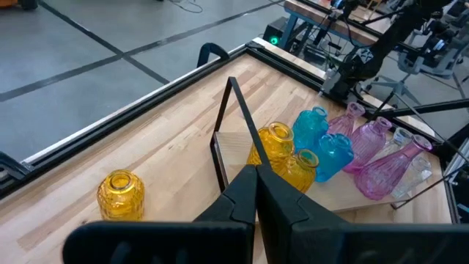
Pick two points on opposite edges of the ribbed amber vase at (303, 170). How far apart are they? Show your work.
True size ≈ 4.9 cm
Opposite edges: (288, 158), (314, 178)
Apparent size = sqrt((314 - 288)^2 + (178 - 158)^2) = 33 px
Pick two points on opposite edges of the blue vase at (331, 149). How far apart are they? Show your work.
True size ≈ 7.4 cm
Opposite edges: (330, 134), (335, 173)
Apparent size = sqrt((335 - 330)^2 + (173 - 134)^2) = 39 px
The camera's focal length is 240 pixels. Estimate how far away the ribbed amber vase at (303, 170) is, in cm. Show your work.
Distance = focal length * true size / apparent size = 240 * 4.9 / 33 = 35.6 cm
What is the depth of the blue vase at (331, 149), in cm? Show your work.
Distance = focal length * true size / apparent size = 240 * 7.4 / 39 = 45.5 cm
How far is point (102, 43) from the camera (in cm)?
216.6
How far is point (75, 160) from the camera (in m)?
0.415
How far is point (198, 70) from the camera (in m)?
0.697
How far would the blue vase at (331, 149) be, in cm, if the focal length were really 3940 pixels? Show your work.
Distance = focal length * true size / apparent size = 3940 * 7.4 / 39 = 747.6 cm
